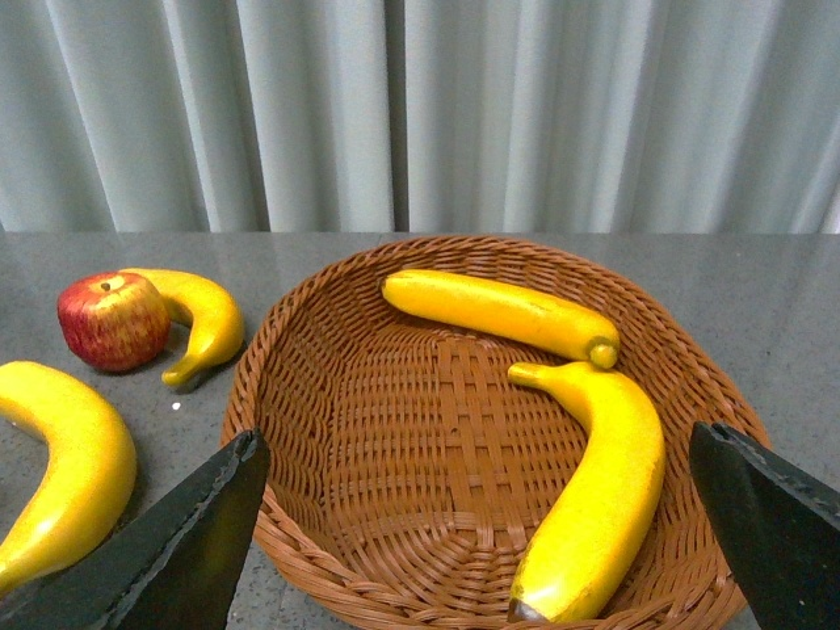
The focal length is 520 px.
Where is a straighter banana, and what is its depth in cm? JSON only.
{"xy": [499, 311], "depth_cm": 38.0}
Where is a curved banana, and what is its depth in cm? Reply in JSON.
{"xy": [599, 499], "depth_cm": 23.0}
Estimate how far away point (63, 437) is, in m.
0.281
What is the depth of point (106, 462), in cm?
26.9
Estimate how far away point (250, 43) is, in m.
0.547
